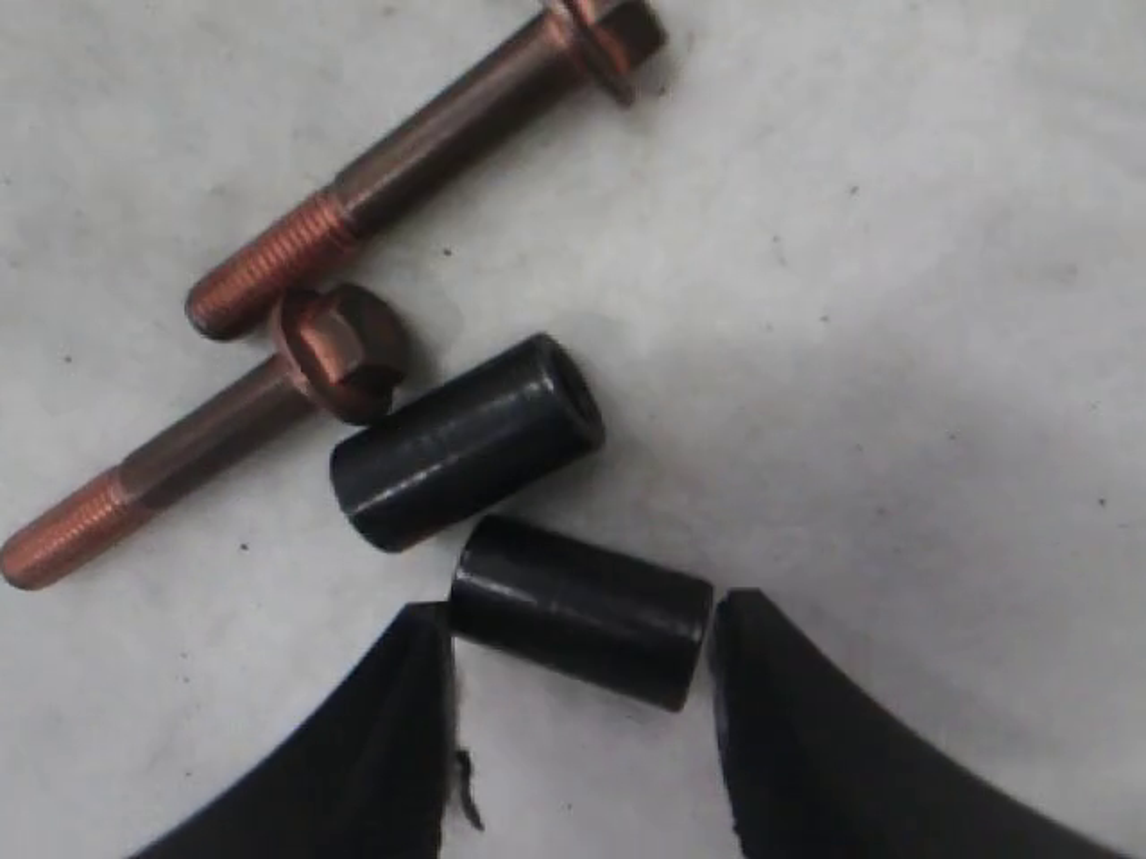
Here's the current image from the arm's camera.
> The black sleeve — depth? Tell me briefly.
Its depth is about 11.8 centimeters.
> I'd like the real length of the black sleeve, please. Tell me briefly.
Maybe 3.5 centimeters.
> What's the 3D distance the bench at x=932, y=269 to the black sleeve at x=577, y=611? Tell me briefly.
Looks like 6.5 centimeters.
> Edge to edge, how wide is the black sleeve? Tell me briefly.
1.8 centimeters
